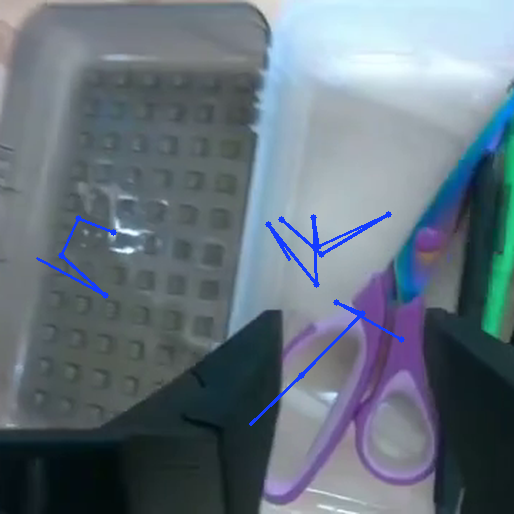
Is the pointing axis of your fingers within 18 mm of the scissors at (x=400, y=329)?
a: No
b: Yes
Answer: a
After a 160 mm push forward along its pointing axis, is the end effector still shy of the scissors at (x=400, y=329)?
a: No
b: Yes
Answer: a
